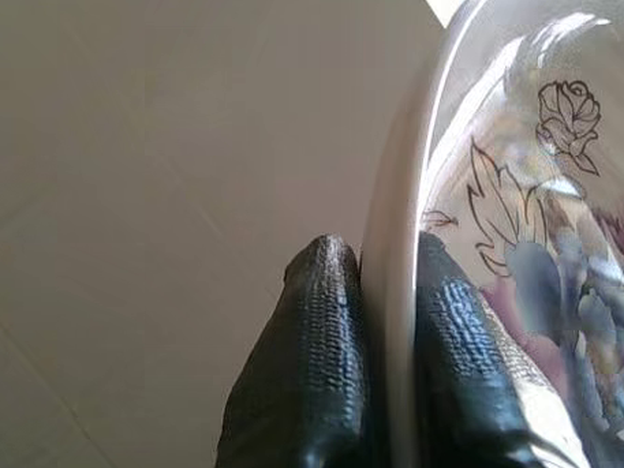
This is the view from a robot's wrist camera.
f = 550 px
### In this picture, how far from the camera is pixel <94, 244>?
Its depth is about 47.2 cm.

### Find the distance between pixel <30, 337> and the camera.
It's about 50.5 cm away.

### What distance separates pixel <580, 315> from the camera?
Approximately 15.7 cm.

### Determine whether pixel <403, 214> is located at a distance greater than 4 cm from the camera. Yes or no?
Yes

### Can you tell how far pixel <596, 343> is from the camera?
16.0 cm or so.

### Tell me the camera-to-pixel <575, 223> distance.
Close to 16.5 cm.

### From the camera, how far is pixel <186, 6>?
Roughly 41.3 cm.

